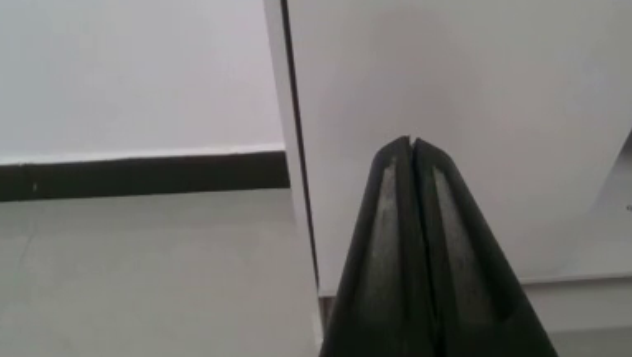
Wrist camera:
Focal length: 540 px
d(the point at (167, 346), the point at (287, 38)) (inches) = 17.2
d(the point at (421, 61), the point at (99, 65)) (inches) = 16.5
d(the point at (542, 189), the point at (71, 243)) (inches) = 22.3
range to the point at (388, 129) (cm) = 32.5
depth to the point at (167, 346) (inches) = 23.8
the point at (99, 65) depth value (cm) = 59.5
